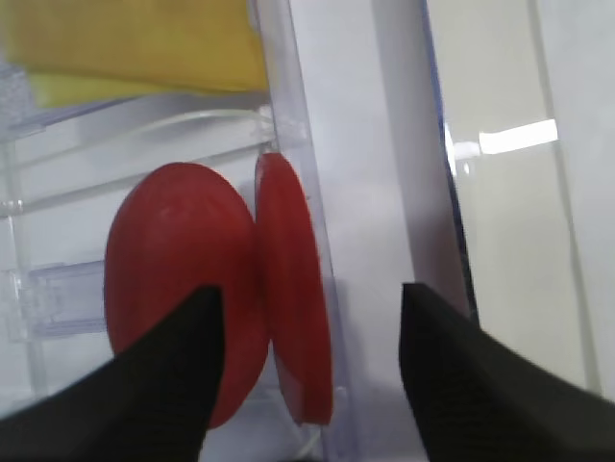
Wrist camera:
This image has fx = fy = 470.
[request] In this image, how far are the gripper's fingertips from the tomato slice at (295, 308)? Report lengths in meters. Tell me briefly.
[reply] Around 0.005 m to the tomato slice at (295, 308).
